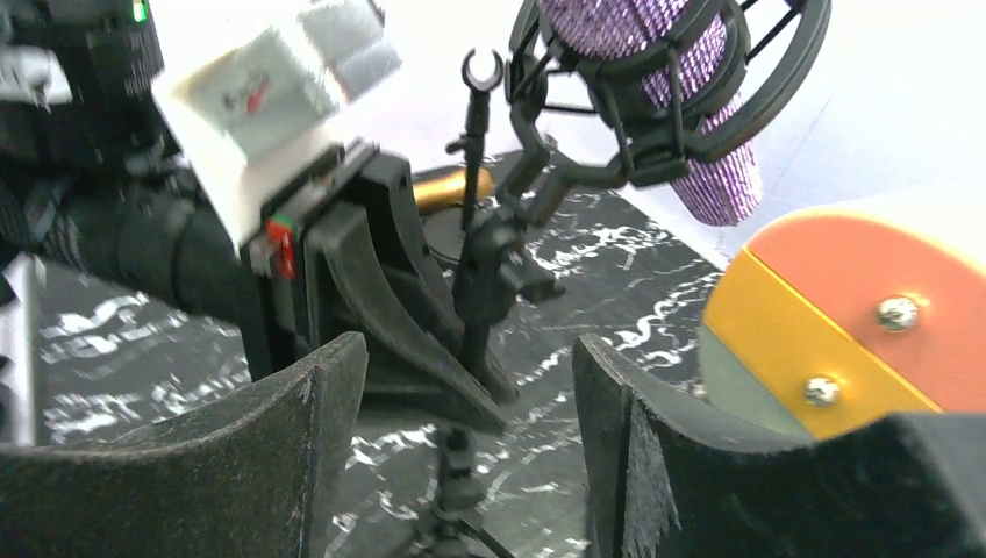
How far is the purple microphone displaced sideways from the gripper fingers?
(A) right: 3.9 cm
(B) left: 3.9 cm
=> A
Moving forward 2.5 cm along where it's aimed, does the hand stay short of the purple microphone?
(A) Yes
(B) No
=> A
